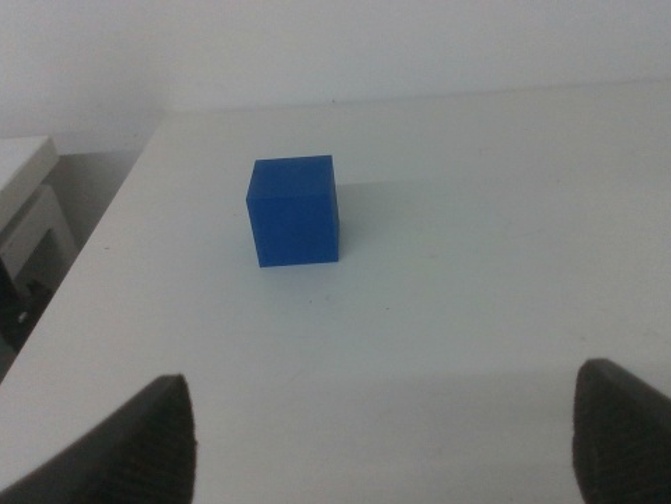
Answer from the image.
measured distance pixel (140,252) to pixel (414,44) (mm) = 313
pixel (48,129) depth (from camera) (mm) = 632
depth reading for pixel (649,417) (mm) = 89
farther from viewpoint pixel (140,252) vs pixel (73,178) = pixel (73,178)
